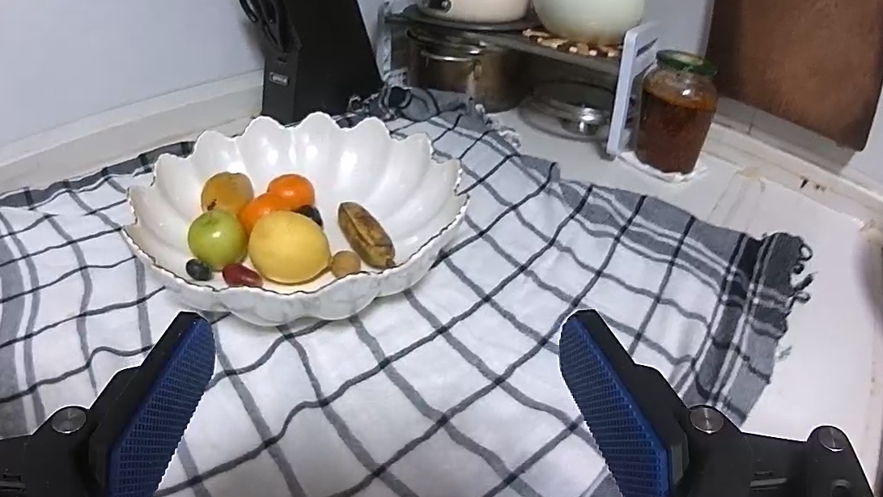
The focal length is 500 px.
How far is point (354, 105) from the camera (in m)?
0.70
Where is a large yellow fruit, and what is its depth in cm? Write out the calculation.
Pixel: (286, 244)
Edges: (248, 240), (330, 256)
Size in the image = sqrt((330 - 248)^2 + (256 - 240)^2) = 84 px
Actual size: about 6.4 cm
Depth = focal length * actual size / size in the image = 500 * 6.4 / 84 = 38.1 cm
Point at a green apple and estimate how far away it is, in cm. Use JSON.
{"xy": [218, 240], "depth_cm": 37.4}
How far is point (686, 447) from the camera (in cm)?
6.2
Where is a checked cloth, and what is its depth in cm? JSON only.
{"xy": [380, 489], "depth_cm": 23.8}
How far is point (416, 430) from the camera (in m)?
0.28
